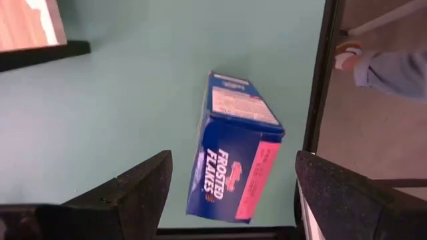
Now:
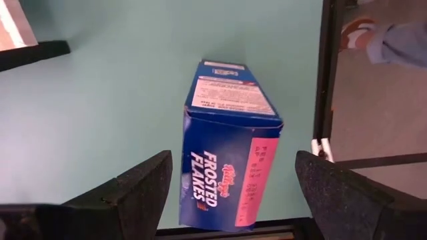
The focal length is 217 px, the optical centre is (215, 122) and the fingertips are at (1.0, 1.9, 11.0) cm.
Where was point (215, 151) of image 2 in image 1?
[227, 149]
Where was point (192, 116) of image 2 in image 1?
[212, 118]
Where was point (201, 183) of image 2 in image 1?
[212, 177]
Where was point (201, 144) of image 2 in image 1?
[216, 142]
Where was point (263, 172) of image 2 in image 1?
[265, 172]
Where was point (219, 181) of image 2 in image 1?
[228, 176]
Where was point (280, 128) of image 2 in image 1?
[282, 135]
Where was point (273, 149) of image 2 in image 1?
[275, 152]
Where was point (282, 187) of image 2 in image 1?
[276, 191]
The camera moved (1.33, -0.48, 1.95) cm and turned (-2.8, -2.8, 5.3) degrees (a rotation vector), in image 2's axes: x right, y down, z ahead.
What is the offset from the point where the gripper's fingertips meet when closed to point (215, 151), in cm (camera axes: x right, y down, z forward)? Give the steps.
Same point in image 1: (227, 149)
Lens distortion: small
With the camera's turn undone = (227, 149) rotated by (2.8, 2.8, -5.3) degrees = (240, 137)
Disparity in x = 240 - 215 = 25 px
Pixels from centre = 240 - 215 = 25 px
Depth = (focal length * move right - pixels from centre * move ahead) / disparity = (217 * 1.33 - 25 * 1.95) / 25 = (288.61 - 48.75) / 25 = 239.86 / 25 = 9.6 cm
Right of the camera = (x - centre x) * depth / focal length = (215 - 215) * 9.6 / 217 = 0.0 cm
Down from the camera = (y - centre y) * depth / focal length = (151 - 122) * 9.6 / 217 = 1.3 cm
From the fingertips = (right, down, depth) - fingertips = (0.0, 1.3, 9.6) - (1.0, 1.9, 11.0) = (-1.0, -0.6, -1.4) cm
Between the fingers? maybe
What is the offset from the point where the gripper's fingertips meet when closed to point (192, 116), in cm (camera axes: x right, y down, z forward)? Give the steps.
Same point in image 1: (212, 118)
Lens distortion: small
With the camera's turn undone = (212, 118) rotated by (2.8, 2.8, -5.3) degrees = (222, 107)
Disparity in x = 222 - 192 = 30 px
Pixels from centre = 222 - 215 = 7 px
Depth = (focal length * move right - pixels from centre * move ahead) / disparity = (217 * 1.33 - 7 * 1.95) / 30 = (288.61 - 13.65) / 30 = 274.96 / 30 = 9.2 cm
Right of the camera = (x - centre x) * depth / focal length = (192 - 215) * 9.2 / 217 = -1.0 cm
Down from the camera = (y - centre y) * depth / focal length = (116 - 122) * 9.2 / 217 = -0.3 cm
From the fingertips = (right, down, depth) - fingertips = (-1.0, -0.3, 9.2) - (1.0, 1.9, 11.0) = (-2.0, -2.2, -1.8) cm
Between the fingers? no
